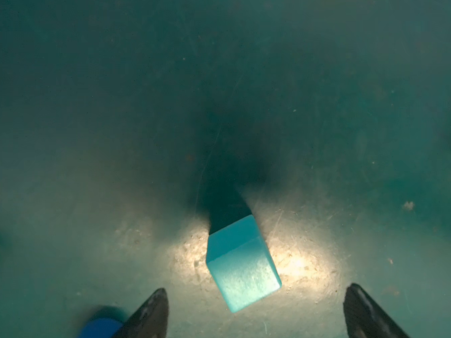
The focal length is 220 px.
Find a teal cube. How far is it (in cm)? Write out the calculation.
Position in the image: (240, 265)
Edge pixels: (213, 278), (268, 249)
Span in the image = √((268 − 213)² + (278 − 249)²) = 62 px
Physical span ≈ 3.0 cm
Distance from the camera = focal length × physical span / span in the image = 220 × 3.0 / 62 = 10.6 cm
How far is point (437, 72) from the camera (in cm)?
14.1
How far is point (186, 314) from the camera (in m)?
0.14
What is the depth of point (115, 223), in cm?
12.6
